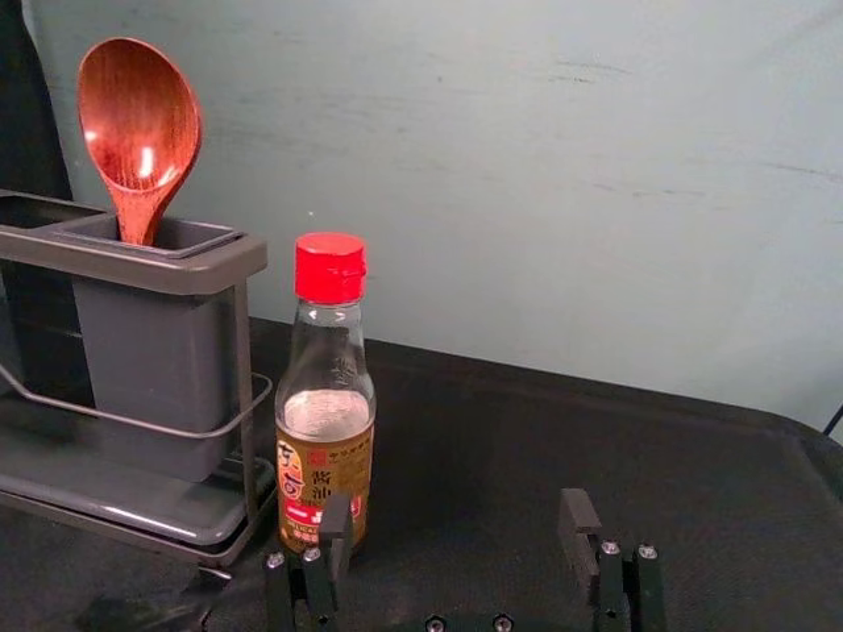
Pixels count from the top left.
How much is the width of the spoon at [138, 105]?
55 millimeters
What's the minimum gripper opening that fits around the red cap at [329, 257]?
28 millimeters
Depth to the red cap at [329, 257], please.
202 millimeters
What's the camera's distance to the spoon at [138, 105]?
239 millimeters
